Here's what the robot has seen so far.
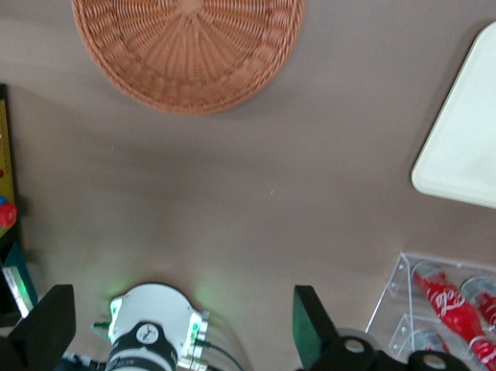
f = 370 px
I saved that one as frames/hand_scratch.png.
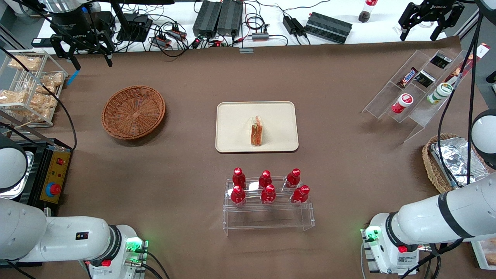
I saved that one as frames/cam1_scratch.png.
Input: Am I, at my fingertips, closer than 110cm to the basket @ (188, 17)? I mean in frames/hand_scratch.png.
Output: Yes
